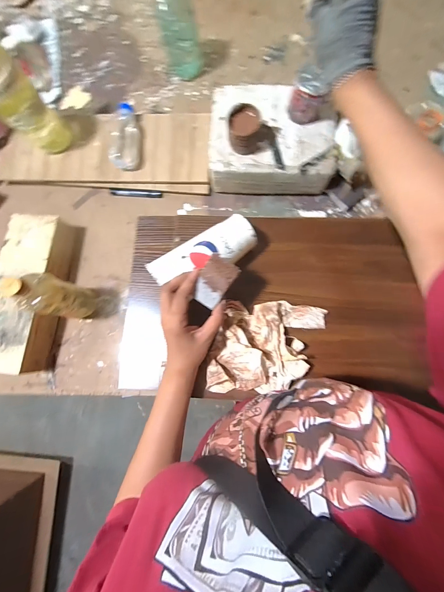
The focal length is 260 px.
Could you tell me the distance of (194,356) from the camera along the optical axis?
1.200 ft

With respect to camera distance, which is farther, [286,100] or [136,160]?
[136,160]

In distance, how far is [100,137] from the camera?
2.105 ft

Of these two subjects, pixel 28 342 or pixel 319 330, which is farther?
pixel 28 342

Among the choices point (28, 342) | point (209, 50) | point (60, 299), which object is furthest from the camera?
point (209, 50)

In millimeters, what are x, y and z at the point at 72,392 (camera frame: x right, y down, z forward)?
(-333, 215, 575)

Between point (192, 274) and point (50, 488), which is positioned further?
point (50, 488)

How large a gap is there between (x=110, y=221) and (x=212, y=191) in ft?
0.87

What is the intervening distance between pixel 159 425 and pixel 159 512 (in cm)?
13.8

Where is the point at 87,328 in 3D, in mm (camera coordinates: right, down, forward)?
(-313, 75, 604)

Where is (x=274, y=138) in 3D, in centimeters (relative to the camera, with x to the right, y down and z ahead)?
(11.1, -33.1, 54.0)

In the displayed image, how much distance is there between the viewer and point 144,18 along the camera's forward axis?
697 mm

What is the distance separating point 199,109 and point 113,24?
1.117 feet

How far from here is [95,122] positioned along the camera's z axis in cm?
64.9

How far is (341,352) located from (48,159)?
813 mm

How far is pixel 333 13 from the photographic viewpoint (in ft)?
0.99

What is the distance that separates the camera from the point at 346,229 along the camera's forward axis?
441 millimetres

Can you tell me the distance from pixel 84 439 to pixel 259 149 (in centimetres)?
168.0

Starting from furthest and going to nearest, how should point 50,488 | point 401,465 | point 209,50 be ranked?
point 50,488, point 209,50, point 401,465

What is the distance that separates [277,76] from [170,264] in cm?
62.8

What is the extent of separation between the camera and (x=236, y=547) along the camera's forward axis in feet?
0.62

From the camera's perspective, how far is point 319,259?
1.543ft

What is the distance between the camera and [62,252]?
1.993 ft
